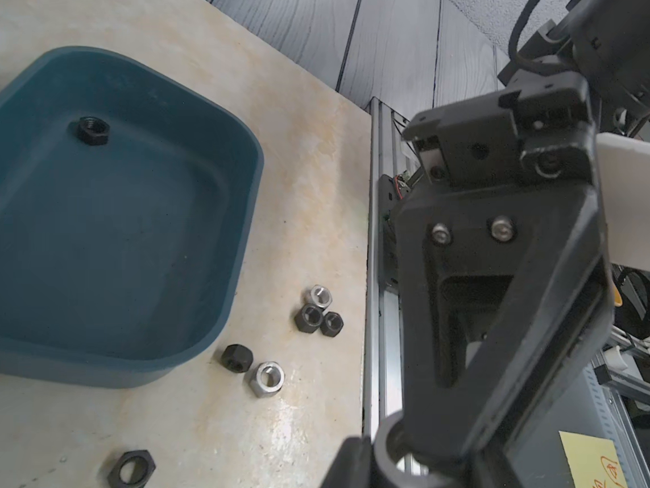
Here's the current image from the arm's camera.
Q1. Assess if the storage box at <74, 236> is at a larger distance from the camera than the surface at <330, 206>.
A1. no

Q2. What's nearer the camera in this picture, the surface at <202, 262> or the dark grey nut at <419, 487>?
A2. the dark grey nut at <419, 487>

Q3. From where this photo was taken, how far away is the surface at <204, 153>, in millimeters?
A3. 417 mm

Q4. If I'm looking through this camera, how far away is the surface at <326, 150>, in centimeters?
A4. 54.5 cm

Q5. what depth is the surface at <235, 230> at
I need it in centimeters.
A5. 33.7 cm

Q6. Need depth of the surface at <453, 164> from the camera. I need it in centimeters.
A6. 12.2 cm

